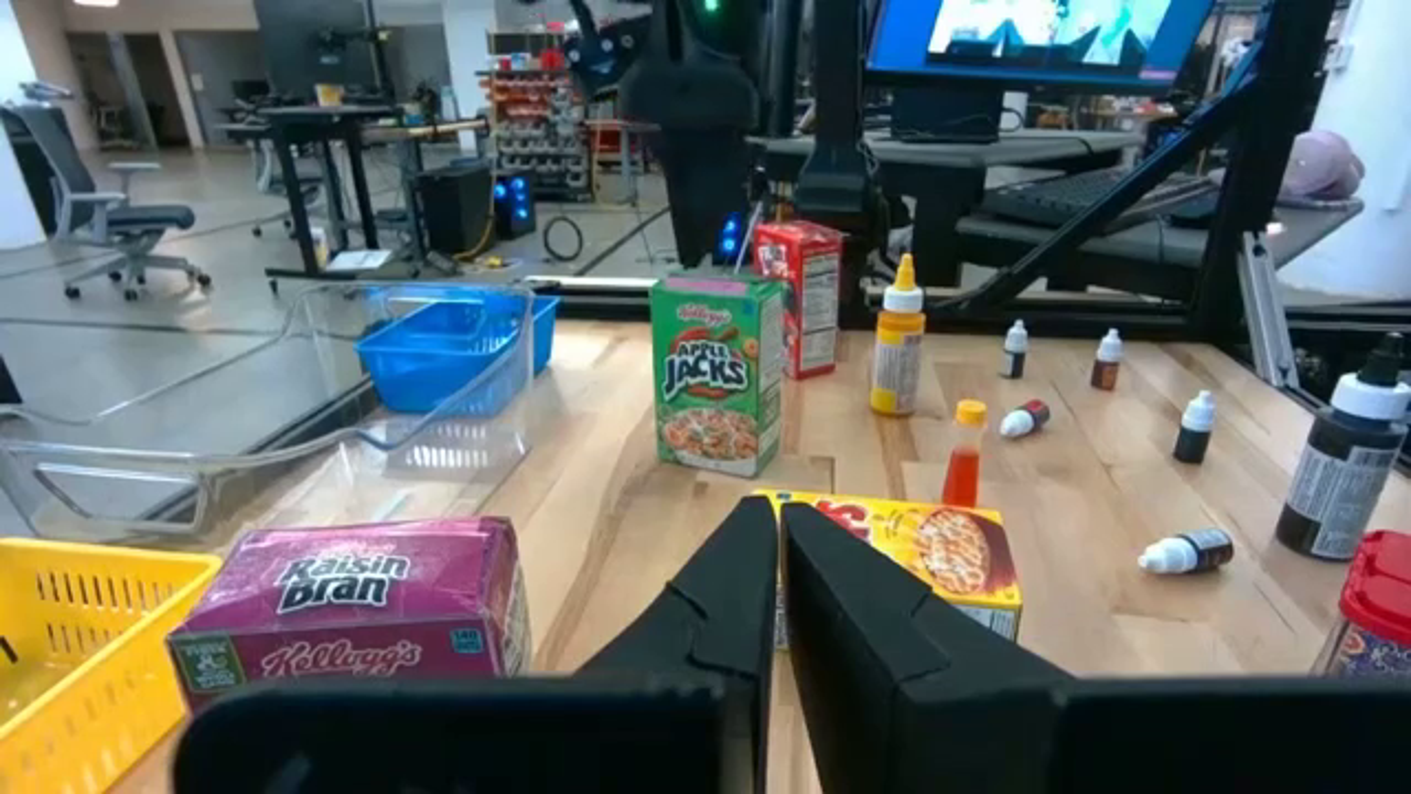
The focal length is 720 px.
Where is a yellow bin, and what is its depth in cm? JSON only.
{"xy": [95, 598], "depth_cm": 32.9}
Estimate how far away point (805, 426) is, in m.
0.560
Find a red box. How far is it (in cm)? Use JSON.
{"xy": [796, 245], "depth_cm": 59.8}
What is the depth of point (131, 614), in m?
0.327
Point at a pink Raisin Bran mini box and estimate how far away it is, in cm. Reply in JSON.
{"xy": [380, 598], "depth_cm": 17.7}
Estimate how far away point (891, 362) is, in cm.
55.8
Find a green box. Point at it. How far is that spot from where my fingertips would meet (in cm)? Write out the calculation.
Where the fingertips would meet: at (778, 529), depth ≈ 11.0 cm
Green box: at (717, 316), depth ≈ 45.3 cm
Ahead = object depth - fingertip depth = 45.3 - 11.0 = 34.3 cm
Right of the fingertips ≈ -0.7 cm
Down from the fingertips ≈ -7.4 cm
Straight-line distance = √(ahead² + right² + down²) = √(34.3² + (-0.7)² + (-7.4)²) = 35.1 cm
